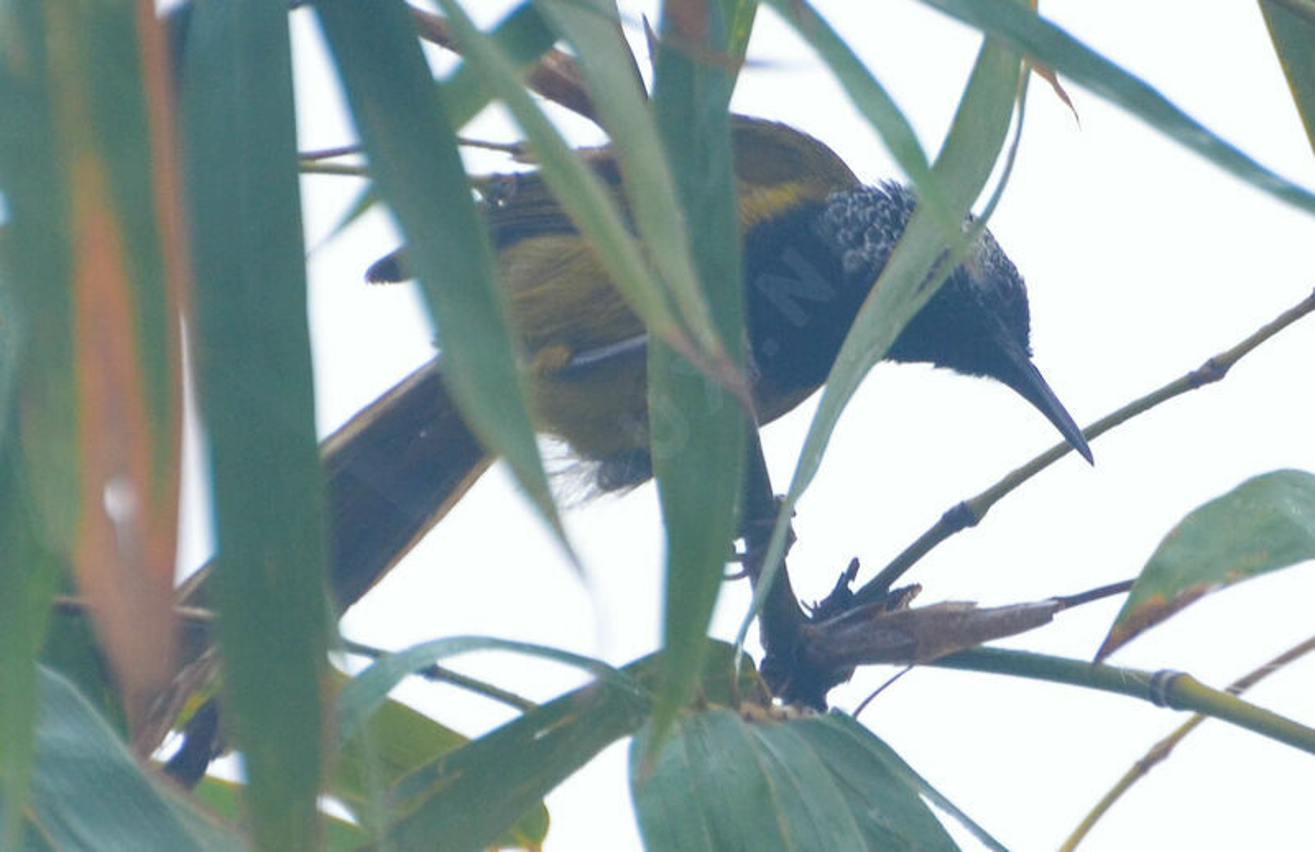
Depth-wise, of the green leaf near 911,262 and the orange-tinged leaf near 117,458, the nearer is the orange-tinged leaf.
